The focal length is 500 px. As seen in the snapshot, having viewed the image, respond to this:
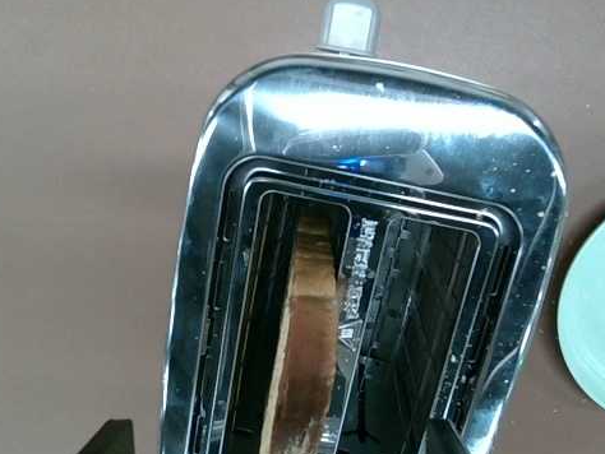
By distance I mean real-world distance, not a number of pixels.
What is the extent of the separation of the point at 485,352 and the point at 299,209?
10.1 centimetres

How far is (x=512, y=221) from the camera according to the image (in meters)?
0.188

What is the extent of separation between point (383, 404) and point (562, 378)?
189 mm

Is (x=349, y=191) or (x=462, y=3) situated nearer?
(x=349, y=191)

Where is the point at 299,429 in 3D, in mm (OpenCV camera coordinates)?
(-1, 69, 166)

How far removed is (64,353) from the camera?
17.15 inches

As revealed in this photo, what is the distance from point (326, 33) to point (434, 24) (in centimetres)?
15.1

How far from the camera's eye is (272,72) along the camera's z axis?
0.614 ft

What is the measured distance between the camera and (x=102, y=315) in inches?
16.65

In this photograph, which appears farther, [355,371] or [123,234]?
[123,234]

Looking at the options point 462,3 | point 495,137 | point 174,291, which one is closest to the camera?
point 495,137

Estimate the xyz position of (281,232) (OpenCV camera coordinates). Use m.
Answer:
(-0.009, 0.003, 0.219)

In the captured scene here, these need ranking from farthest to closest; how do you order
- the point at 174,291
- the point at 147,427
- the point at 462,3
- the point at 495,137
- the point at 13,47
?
the point at 147,427
the point at 13,47
the point at 462,3
the point at 174,291
the point at 495,137

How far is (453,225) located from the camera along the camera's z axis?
192 mm

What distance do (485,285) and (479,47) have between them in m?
0.216

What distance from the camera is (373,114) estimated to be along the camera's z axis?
184 millimetres

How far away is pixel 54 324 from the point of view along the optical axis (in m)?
0.430

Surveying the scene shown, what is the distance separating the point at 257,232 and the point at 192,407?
0.285 ft

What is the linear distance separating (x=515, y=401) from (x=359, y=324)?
0.887ft

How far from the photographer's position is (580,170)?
1.165 ft

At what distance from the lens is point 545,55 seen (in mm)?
342

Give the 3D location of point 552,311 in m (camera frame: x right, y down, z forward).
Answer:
(0.196, 0.067, 0.380)

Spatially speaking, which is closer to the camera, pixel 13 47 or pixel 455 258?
pixel 455 258
